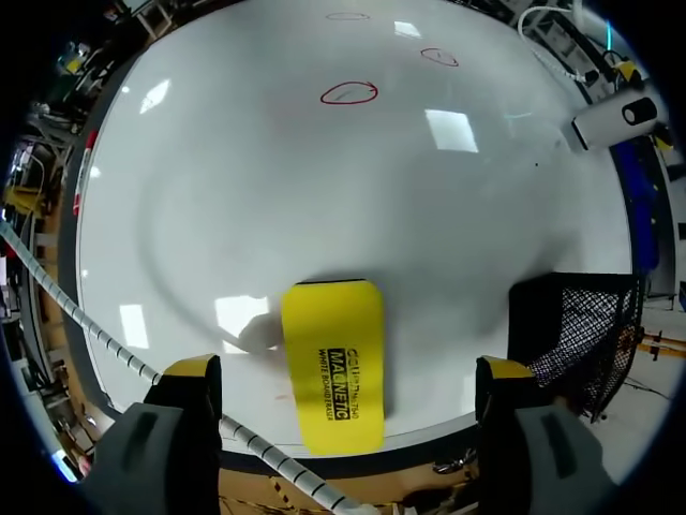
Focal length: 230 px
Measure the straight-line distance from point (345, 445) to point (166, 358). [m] 0.148 m.
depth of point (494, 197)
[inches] 5.5 in.
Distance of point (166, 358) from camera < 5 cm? No.
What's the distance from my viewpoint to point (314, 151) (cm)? 13.4 cm.
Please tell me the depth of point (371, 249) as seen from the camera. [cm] 13.4 cm.
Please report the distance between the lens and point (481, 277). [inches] 5.4 in.
